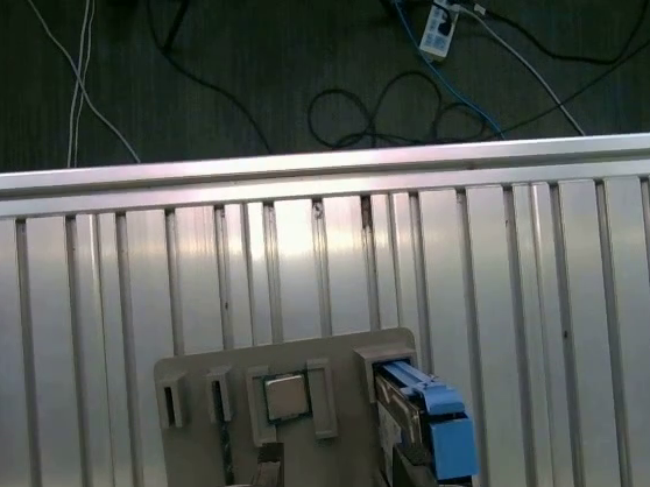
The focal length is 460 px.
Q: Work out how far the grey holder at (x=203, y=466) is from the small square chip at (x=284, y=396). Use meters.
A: 0.085m.
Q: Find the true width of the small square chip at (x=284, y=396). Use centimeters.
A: 3.2cm.
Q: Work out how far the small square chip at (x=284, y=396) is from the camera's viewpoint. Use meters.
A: 0.355m.
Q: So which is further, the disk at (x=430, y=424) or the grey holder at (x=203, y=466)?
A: The grey holder.
